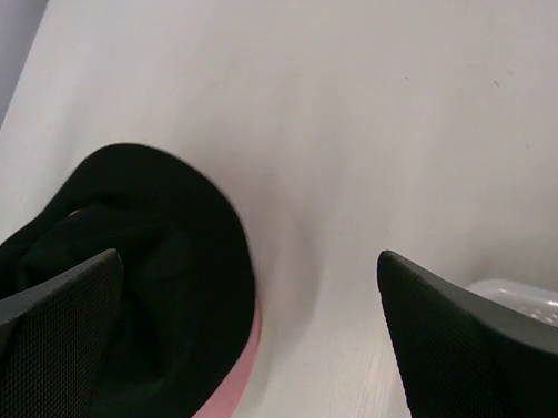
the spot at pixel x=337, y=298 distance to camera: 0.517 m
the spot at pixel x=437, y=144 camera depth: 0.535 m
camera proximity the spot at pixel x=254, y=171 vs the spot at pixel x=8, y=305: the spot at pixel x=8, y=305
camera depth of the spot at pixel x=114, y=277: 0.138 m
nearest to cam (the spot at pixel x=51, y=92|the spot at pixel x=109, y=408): the spot at pixel x=109, y=408
